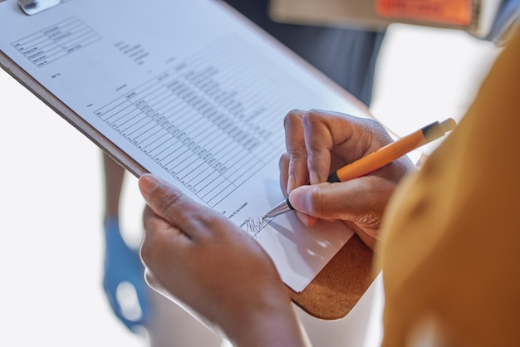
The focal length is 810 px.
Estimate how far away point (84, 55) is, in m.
0.56
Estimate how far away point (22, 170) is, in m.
0.71
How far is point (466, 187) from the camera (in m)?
0.36
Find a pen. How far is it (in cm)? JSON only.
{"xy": [378, 158], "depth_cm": 50.4}
